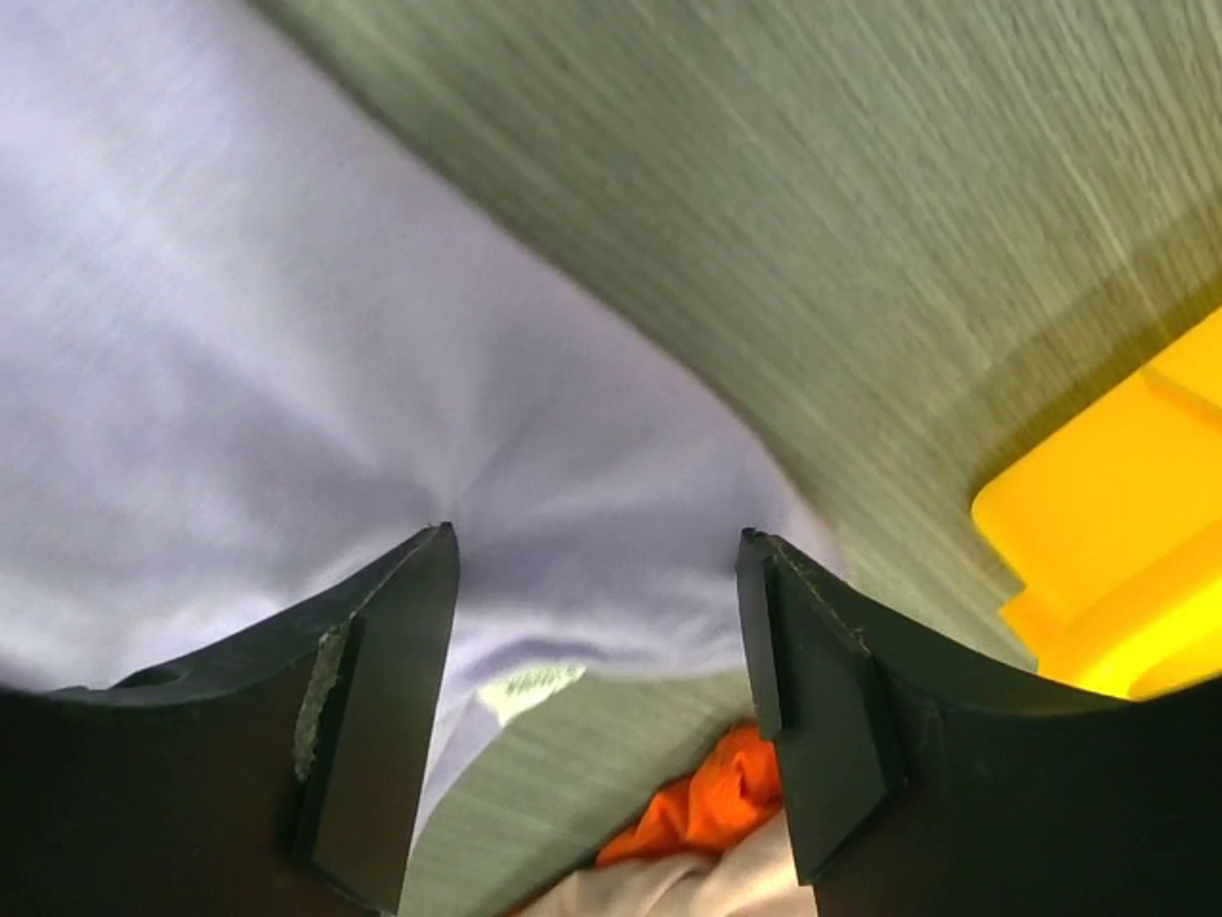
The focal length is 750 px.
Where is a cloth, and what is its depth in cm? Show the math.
Position in the image: (715, 807)
Endpoints: (669, 785), (724, 851)
Size in the image = √((724 - 669)² + (851 - 785)²) = 86 px
Physical size ≈ 2.7 cm
Distance from the camera = focal length · physical size / size in the image = 750 · 2.7 / 86 = 23.5 cm
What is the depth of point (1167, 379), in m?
0.170
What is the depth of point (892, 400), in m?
0.172
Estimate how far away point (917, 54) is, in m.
0.131
